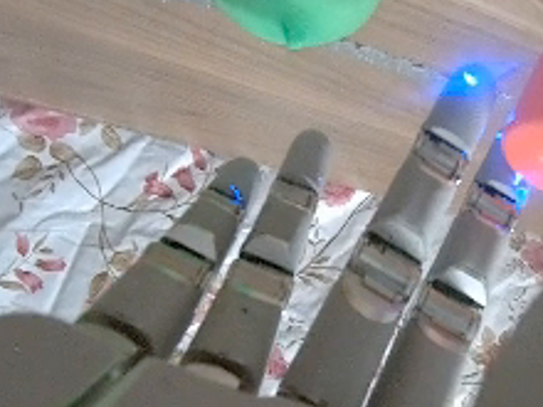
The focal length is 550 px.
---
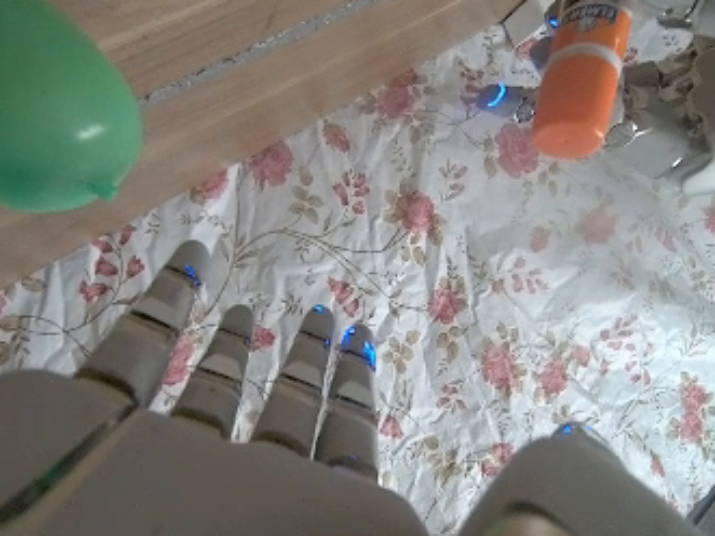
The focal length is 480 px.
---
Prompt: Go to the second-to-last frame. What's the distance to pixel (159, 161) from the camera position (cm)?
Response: 58.5 cm.

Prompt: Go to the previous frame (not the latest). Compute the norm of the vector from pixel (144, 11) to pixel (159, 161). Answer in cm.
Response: It's about 23.1 cm.

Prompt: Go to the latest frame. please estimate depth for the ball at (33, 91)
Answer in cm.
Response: Its depth is about 17.2 cm.

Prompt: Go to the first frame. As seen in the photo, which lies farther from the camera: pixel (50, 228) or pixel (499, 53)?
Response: The more distant is pixel (50, 228).

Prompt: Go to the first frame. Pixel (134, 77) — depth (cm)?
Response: Looks like 45.8 cm.

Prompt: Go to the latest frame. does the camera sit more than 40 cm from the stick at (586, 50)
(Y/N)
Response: N

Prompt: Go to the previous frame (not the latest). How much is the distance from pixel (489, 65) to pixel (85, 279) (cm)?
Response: About 40.0 cm, straight-line.

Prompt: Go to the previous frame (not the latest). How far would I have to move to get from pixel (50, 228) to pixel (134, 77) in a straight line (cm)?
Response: Around 17.5 cm.

